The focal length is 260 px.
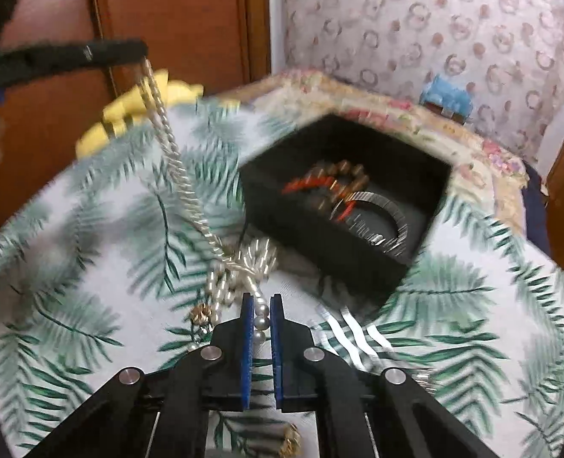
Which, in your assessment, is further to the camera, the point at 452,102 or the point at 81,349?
the point at 452,102

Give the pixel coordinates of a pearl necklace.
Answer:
(240, 268)

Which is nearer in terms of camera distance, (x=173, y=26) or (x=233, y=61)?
(x=173, y=26)

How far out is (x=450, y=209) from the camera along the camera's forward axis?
0.226 metres

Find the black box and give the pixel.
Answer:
(425, 223)

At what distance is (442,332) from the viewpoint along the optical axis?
149 millimetres

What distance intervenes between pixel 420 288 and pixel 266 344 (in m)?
0.118

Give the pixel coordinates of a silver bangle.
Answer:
[391, 223]

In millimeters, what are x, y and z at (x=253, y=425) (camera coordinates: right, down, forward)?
(-14, 111, 116)

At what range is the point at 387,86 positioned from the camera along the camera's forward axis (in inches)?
65.22

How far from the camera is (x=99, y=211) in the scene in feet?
0.750

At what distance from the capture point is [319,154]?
0.246m

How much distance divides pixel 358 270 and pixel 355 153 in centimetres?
13.2

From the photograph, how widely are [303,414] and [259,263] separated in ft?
0.355

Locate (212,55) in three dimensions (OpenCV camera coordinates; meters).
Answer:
(-0.297, -0.793, 0.971)

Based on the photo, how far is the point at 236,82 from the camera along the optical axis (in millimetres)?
1175

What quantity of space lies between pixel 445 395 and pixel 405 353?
44 millimetres

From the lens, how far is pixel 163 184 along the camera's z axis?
0.251m

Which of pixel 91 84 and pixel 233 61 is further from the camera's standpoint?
pixel 233 61

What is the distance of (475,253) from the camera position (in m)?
0.191
